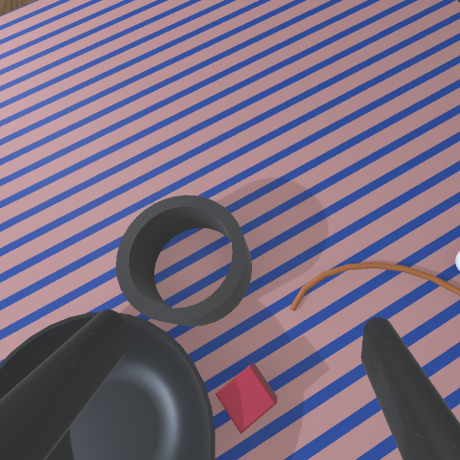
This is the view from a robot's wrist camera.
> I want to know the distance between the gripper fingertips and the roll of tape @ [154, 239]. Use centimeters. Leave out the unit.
17.8
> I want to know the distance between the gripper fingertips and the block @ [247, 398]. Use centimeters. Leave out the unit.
12.9
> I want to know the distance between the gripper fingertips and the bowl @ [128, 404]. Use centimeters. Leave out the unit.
18.7
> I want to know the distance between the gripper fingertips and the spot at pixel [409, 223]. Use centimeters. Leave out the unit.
22.0
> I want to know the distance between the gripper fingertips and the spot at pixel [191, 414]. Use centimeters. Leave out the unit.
15.4
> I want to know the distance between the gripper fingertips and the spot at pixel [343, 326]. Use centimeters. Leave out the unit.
16.5
